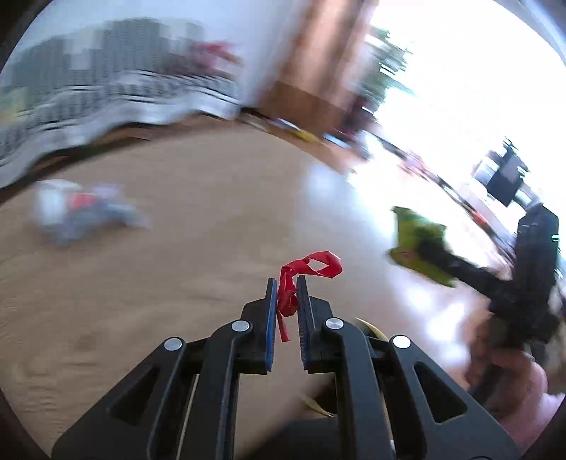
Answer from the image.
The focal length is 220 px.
- How far away from the viewer does the spot at (249, 252) sit? Reply in plain English.
- From the viewpoint of this photo, the spot at (249, 252) is 0.275 meters away.
- farther from camera: the spot at (391, 202) or the spot at (138, 174)? Reply in plain English.
- Comparing how far the spot at (391, 202) and the spot at (138, 174) are from the camera, the farther is the spot at (391, 202).
- What distance separates the spot at (231, 193) from the camera? Reply in plain English.
- The spot at (231, 193) has a depth from the camera of 0.347 meters.
